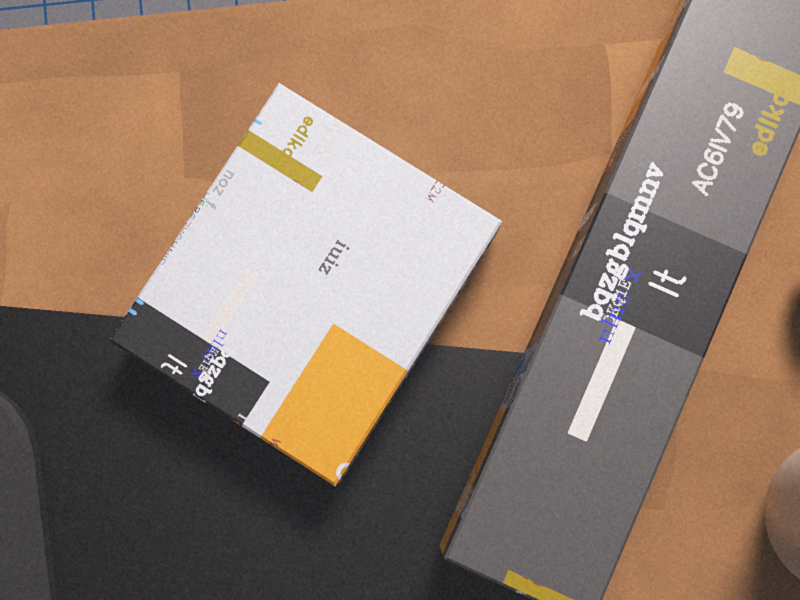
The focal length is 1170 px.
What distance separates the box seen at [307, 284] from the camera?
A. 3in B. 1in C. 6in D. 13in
D
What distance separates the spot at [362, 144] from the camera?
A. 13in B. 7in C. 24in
A
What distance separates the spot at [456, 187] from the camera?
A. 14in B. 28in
A
